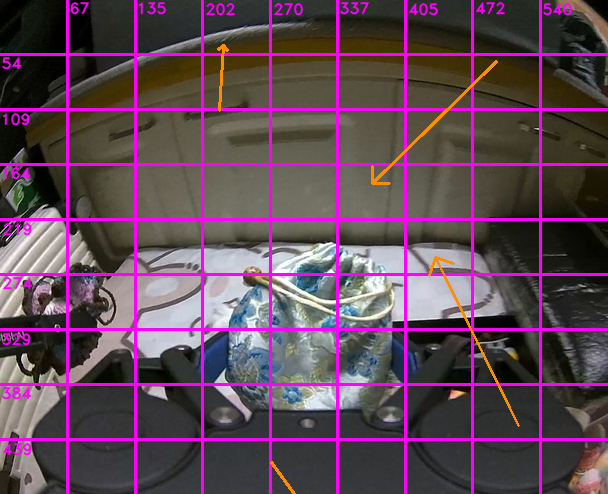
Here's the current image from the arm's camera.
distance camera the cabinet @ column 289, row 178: 46.3 cm.
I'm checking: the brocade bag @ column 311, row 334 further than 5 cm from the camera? Yes.
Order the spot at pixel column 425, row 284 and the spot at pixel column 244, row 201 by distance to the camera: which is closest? The spot at pixel column 425, row 284.
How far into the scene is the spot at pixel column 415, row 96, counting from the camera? 35.7 cm.
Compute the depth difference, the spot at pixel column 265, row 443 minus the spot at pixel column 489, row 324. -29.6 cm.
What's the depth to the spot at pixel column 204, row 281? 43.7 cm.
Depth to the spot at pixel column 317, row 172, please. 45.3 cm.
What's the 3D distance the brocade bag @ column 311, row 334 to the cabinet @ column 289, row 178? 39.7 cm.
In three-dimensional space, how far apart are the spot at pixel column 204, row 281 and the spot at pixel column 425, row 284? 35.3 cm.
